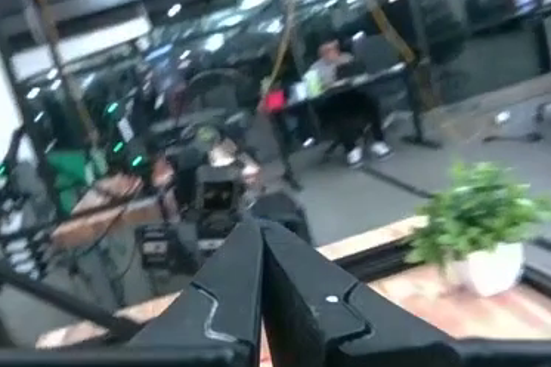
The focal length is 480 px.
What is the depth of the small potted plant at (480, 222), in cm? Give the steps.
Actual size ~ 15.4 cm
Edges: (450, 279), (508, 172)
Size in pixels = sqrt((508 - 450)**2 + (279 - 172)**2) = 122 px
Depth = focal length * actual size / size in pixels = 480 * 15.4 / 122 = 60.6 cm
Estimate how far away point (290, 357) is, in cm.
8.3
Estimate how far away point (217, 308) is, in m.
0.067
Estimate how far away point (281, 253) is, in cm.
8.8
